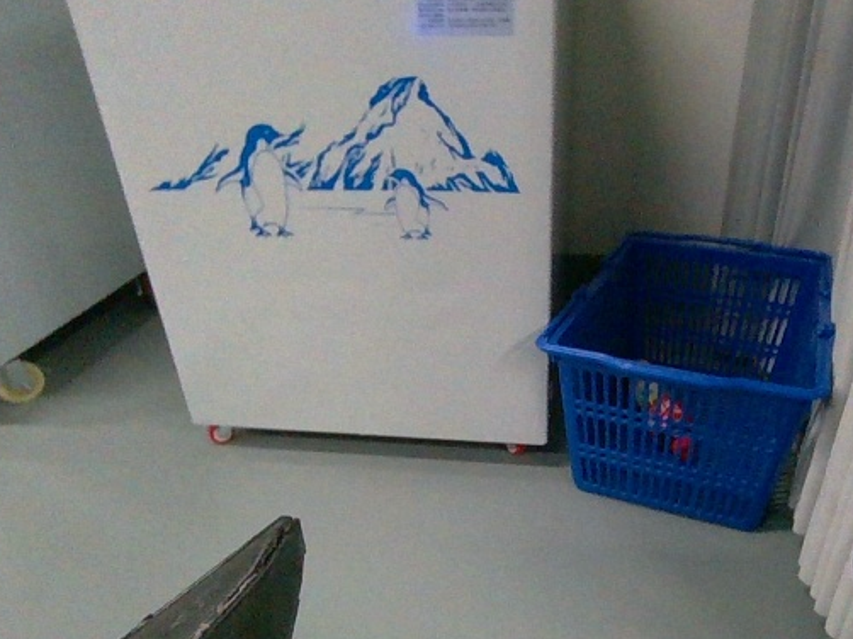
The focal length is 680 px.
1. From this photo, how wide is the blue basket in inches? Reply in plain English.
The estimated width of the blue basket is 12.7 inches.
